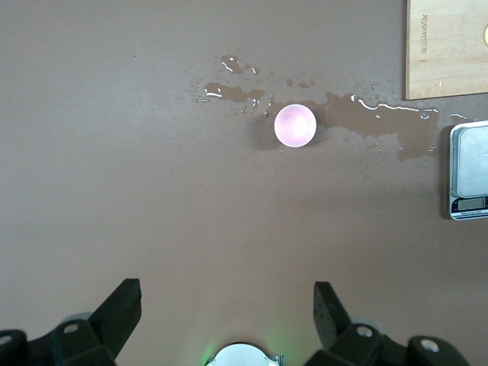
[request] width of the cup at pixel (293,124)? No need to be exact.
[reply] approx. 8 cm
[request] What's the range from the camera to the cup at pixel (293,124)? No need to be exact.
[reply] approx. 56 cm
